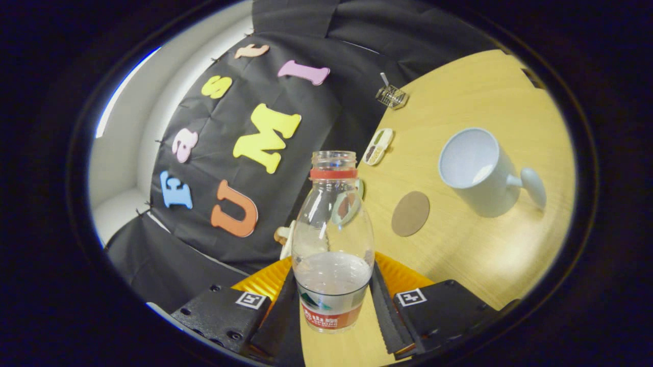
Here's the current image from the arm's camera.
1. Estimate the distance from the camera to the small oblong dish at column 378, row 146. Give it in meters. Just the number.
0.60
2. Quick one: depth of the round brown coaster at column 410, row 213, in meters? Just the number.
0.30
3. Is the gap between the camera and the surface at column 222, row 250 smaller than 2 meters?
yep
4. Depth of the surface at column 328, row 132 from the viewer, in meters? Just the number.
0.78
